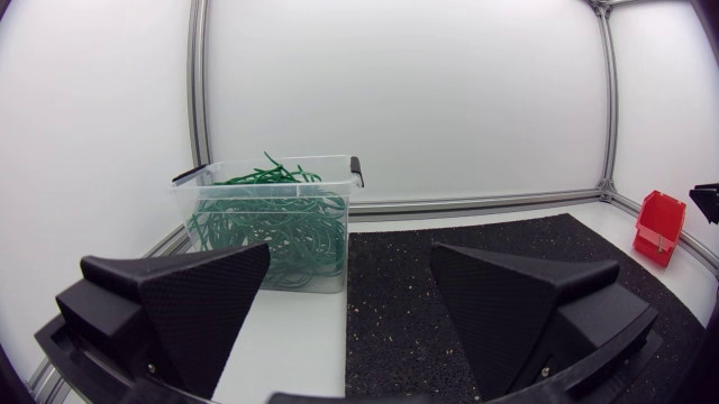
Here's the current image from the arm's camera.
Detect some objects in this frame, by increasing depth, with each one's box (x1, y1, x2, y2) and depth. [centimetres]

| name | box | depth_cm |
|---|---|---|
| black speckled mat | [346, 214, 703, 404] | 24.8 |
| clear plastic bin | [172, 155, 364, 293] | 31.0 |

